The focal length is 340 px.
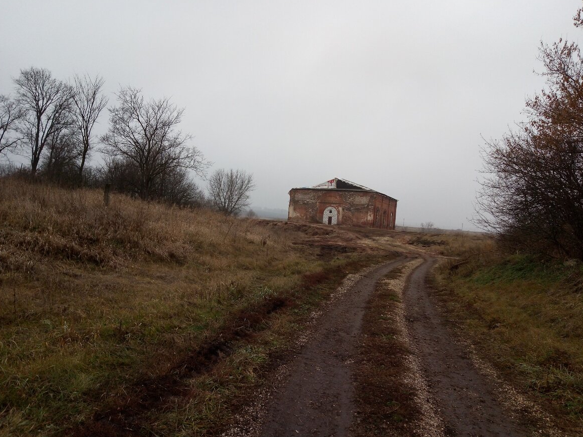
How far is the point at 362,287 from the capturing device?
11.7 meters

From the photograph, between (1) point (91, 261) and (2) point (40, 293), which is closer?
(2) point (40, 293)

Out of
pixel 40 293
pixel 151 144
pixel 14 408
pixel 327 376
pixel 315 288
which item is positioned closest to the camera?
pixel 14 408

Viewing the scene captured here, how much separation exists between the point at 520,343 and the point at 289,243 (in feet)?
56.7

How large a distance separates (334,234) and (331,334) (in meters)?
29.1

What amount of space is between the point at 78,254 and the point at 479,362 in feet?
31.3

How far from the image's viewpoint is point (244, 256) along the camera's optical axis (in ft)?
46.9

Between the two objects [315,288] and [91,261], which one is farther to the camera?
[315,288]

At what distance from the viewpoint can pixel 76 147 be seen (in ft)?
112

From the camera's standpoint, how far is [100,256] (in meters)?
9.14

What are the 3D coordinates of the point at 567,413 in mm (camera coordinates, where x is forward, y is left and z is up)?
(4102, -3354, -2366)

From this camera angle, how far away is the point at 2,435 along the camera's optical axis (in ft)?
9.24

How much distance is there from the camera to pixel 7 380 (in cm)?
350

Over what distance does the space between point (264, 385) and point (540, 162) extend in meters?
10.6

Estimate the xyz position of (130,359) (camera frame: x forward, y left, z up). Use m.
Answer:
(4.54, 2.19, -1.92)

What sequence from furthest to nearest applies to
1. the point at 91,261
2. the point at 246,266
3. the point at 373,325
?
the point at 246,266, the point at 91,261, the point at 373,325

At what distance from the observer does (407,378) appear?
4743 millimetres

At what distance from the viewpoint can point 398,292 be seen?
11.3 metres

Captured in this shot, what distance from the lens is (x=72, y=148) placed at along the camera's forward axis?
117 ft

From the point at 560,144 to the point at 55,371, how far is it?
12579 millimetres

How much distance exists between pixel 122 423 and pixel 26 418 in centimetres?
86

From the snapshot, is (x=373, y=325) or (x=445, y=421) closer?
(x=445, y=421)

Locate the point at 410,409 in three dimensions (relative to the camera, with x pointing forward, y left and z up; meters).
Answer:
(3.91, -1.38, -2.22)
